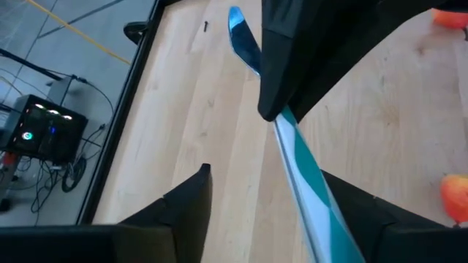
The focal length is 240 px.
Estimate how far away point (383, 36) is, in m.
0.085
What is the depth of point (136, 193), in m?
0.375
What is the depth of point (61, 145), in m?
2.048
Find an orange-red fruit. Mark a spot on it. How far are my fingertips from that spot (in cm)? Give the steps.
Where the fingertips would meet: pixel (257, 175), depth ≈ 11.0 cm
Orange-red fruit: pixel (454, 185), depth ≈ 17.7 cm
Ahead = object depth - fingertip depth = 17.7 - 11.0 = 6.7 cm
Right of the fingertips ≈ 15.5 cm
Down from the fingertips ≈ 2.0 cm
Total distance = sqrt(ahead^2 + right^2 + down^2) = sqrt(6.7^2 + 15.5^2 + 2.0^2) = 17.0 cm
